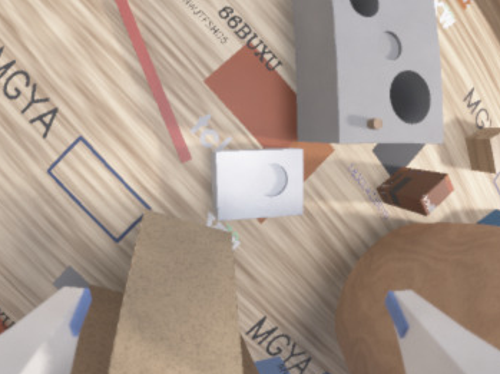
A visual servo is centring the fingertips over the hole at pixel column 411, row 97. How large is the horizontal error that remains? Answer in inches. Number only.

6.7

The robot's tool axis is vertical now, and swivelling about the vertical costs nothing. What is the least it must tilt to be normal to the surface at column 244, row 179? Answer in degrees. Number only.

0

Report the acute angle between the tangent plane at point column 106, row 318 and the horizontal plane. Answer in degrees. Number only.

90

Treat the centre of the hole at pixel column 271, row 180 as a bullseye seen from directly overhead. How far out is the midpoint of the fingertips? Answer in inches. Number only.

2.4

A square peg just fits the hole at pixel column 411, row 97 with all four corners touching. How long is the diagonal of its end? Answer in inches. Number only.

1.5

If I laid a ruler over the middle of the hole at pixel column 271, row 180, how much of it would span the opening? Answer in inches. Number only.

1.0

